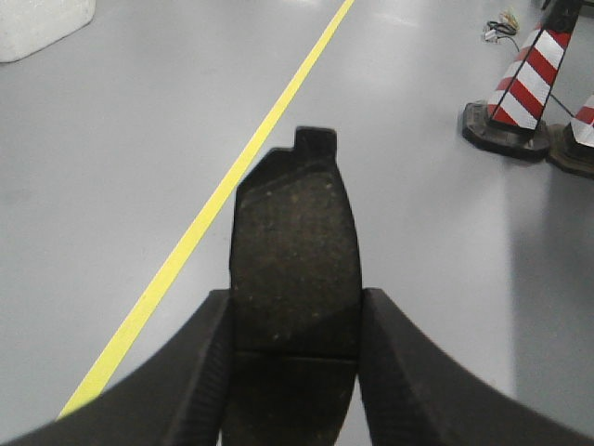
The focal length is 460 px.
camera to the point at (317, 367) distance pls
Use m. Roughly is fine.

0.13 m

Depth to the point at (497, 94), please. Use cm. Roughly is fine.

203 cm

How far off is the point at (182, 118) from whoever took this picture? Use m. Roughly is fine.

1.96 m

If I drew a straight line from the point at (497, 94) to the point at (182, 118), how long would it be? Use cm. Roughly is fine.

137 cm

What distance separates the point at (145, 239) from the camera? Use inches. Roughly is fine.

57 in

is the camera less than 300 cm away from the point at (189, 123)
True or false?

True

